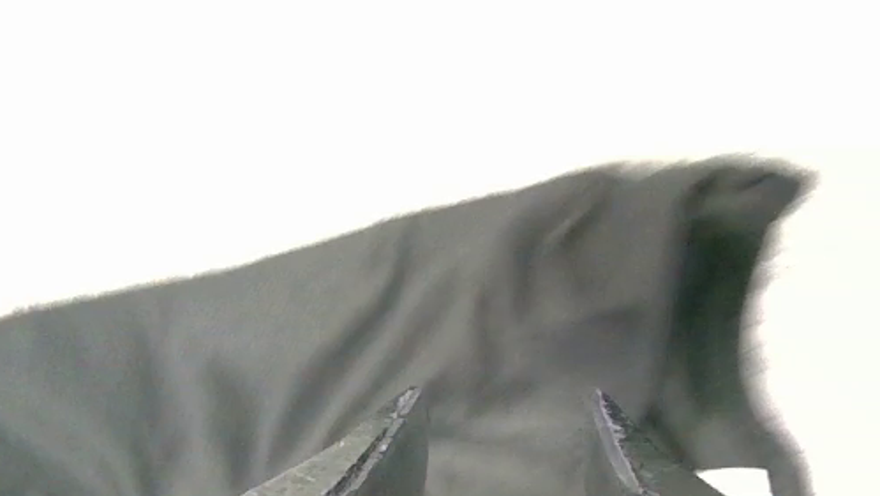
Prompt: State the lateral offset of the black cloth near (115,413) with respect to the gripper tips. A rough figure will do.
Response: Compared with the fingertips, the black cloth near (115,413) sits off to the side by 15 centimeters left.

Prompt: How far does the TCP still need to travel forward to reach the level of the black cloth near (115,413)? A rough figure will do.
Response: Depth-wise, along the approach, the black cloth near (115,413) lies in front of the fingers by 6 centimeters.

